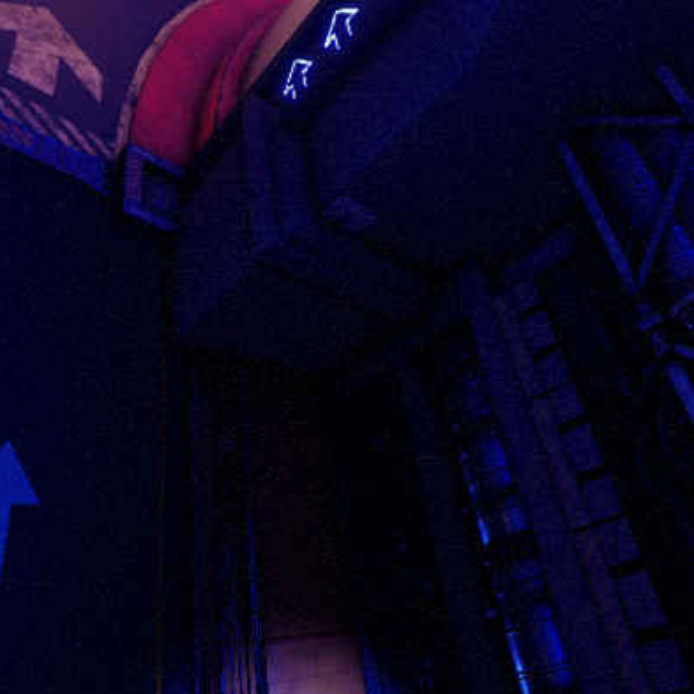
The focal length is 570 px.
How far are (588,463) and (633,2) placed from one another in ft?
24.1

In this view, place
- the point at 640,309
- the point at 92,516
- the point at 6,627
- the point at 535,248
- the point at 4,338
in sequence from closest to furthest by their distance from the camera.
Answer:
the point at 640,309
the point at 6,627
the point at 92,516
the point at 4,338
the point at 535,248

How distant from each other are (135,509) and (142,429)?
5.34 feet

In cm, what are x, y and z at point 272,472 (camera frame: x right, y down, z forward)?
(-159, 288, 1309)

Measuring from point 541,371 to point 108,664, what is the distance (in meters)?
8.87

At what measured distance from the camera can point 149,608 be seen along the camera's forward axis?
33.1 feet

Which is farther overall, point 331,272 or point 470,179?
point 331,272

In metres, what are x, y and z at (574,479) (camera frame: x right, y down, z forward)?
(4.07, 2.36, 9.49)

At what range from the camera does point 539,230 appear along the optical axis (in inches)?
480

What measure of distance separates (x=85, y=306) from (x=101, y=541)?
4.84 meters

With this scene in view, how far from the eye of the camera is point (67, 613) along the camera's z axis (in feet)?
30.6

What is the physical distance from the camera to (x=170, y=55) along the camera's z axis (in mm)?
19051

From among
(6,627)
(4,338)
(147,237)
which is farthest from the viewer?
(147,237)

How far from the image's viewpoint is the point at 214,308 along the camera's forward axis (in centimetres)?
1237

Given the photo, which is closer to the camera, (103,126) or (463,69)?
(463,69)

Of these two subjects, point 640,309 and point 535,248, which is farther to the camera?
point 535,248

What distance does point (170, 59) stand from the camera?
18947mm

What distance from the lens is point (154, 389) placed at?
40.9 feet

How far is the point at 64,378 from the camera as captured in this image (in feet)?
37.1

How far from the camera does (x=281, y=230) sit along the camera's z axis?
10.9 metres

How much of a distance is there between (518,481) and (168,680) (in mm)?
6881

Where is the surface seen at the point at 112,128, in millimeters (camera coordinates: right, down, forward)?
(-5892, -5604, 15739)

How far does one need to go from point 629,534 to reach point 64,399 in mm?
10204
